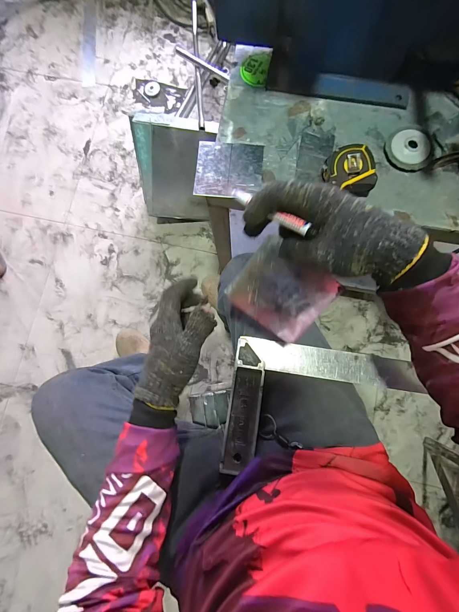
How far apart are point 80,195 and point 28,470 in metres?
0.946

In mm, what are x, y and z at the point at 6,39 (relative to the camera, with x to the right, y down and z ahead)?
(-866, -1036, 1088)

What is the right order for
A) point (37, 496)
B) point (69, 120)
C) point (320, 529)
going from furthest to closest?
point (69, 120)
point (37, 496)
point (320, 529)

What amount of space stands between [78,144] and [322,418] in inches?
48.23

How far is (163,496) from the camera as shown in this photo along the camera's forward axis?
323 millimetres

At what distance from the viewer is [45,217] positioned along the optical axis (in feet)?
3.334

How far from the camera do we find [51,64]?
1076 mm

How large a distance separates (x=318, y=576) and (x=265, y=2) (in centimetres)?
67.9

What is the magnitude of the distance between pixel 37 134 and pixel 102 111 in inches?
10.02

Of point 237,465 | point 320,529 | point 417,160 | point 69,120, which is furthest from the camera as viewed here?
point 69,120

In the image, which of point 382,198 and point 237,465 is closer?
point 237,465

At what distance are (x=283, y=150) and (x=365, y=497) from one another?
50.4cm

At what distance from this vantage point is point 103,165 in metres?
1.045

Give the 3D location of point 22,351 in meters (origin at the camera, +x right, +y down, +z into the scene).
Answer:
(-0.705, 0.155, 0.956)

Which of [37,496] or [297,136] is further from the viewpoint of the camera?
[37,496]

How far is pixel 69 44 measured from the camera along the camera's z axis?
1.109 meters

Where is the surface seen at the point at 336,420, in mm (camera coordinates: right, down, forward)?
(150, 161, 392)

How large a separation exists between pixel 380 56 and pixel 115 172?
0.897m

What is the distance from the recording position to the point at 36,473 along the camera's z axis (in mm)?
900

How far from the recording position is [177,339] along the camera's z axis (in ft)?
1.081

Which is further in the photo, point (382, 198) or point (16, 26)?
point (16, 26)

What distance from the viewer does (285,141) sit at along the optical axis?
0.472m

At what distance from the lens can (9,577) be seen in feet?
2.804
